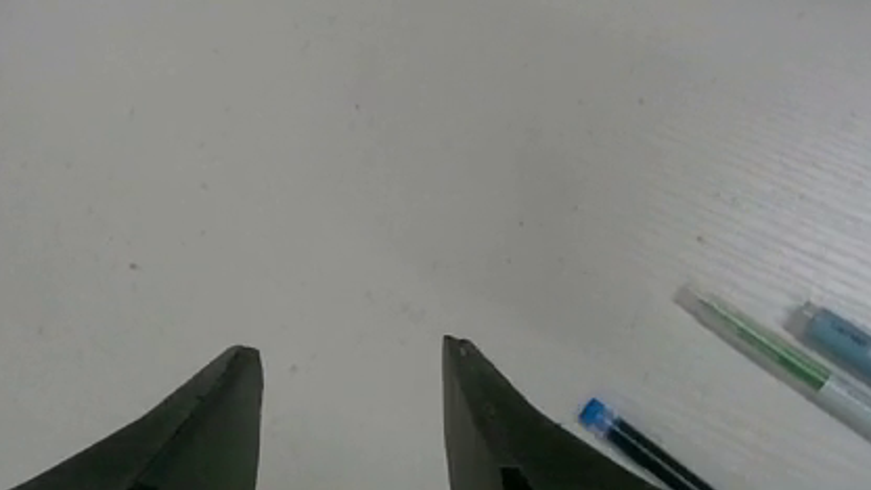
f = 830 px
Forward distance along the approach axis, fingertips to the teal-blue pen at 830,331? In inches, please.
2.7 inches
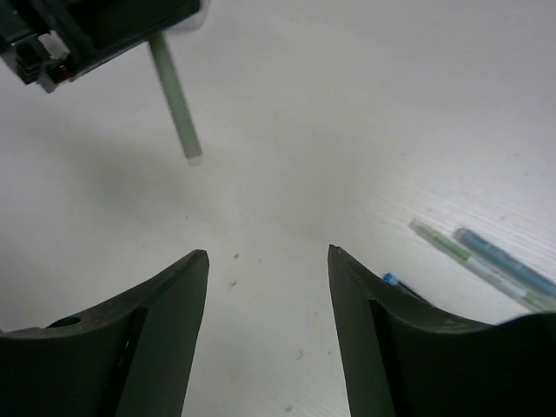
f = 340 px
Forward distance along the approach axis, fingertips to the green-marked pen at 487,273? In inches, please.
2.2 inches
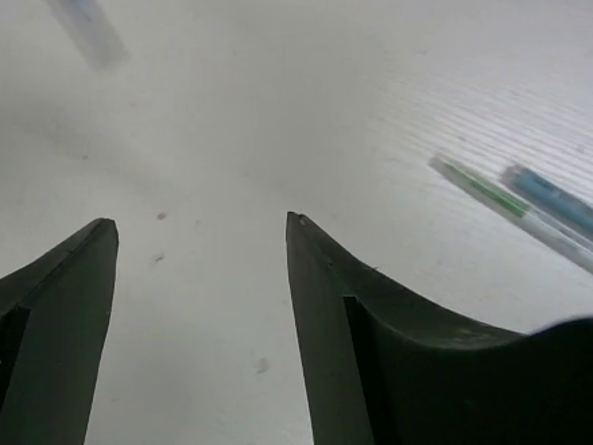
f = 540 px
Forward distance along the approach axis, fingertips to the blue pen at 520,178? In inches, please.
3.5 inches
